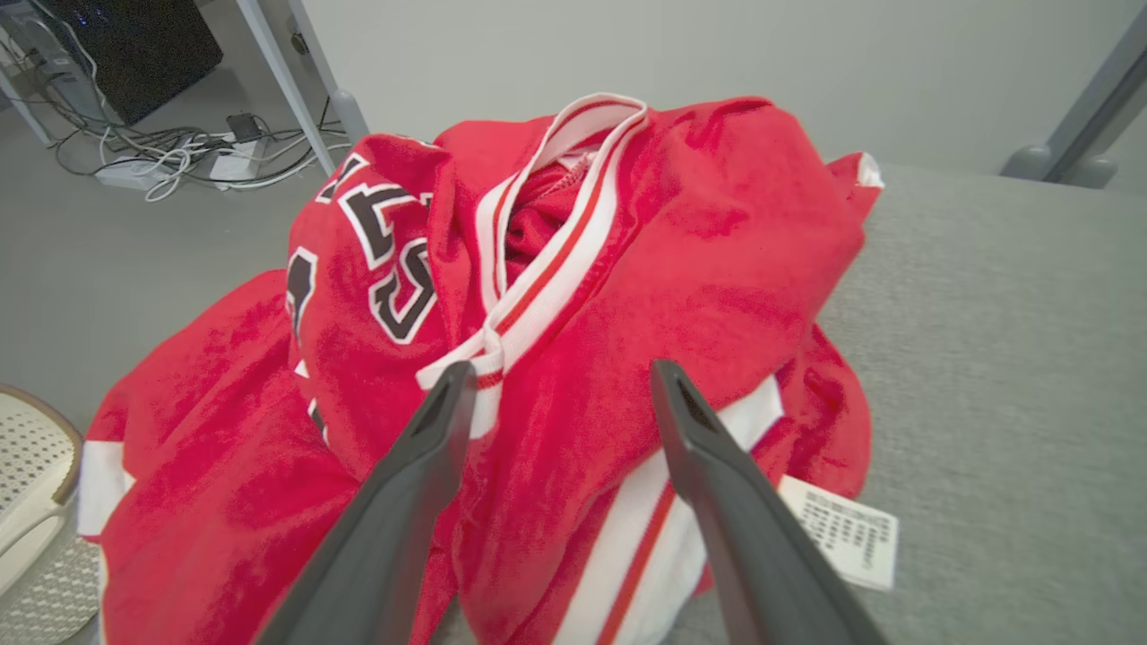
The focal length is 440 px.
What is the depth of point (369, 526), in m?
0.066
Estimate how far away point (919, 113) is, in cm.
49.8
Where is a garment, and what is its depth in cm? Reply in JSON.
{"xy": [575, 245], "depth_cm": 15.1}
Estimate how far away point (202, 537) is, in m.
0.131
